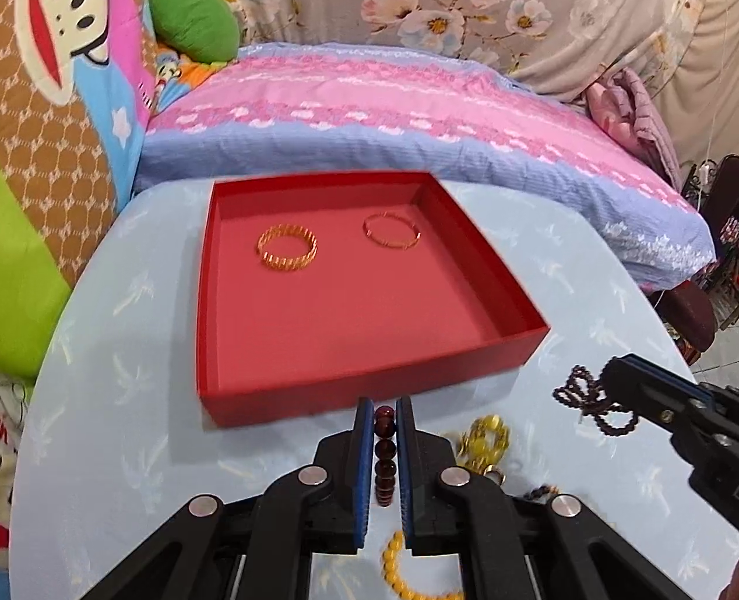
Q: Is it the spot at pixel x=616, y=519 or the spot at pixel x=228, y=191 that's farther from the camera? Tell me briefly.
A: The spot at pixel x=228, y=191, I'd say.
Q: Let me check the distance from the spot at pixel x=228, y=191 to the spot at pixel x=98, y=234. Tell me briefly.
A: Straight line: 17.0 centimeters.
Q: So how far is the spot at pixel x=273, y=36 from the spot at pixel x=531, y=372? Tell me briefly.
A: About 122.8 centimeters.
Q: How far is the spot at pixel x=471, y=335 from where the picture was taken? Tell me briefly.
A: I'd say 29.1 centimeters.
